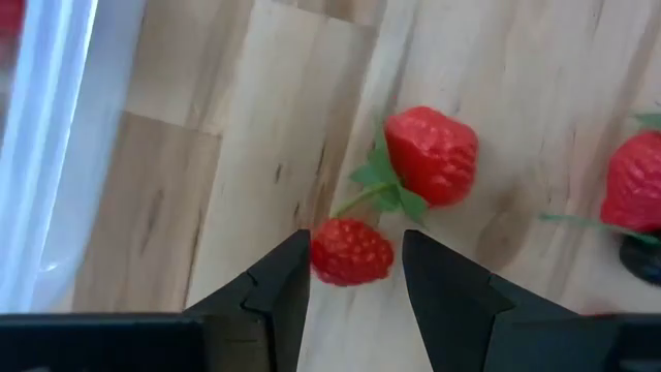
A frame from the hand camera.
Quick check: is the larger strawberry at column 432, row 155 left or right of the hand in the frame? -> right
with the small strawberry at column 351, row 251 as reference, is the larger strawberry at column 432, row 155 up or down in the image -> up
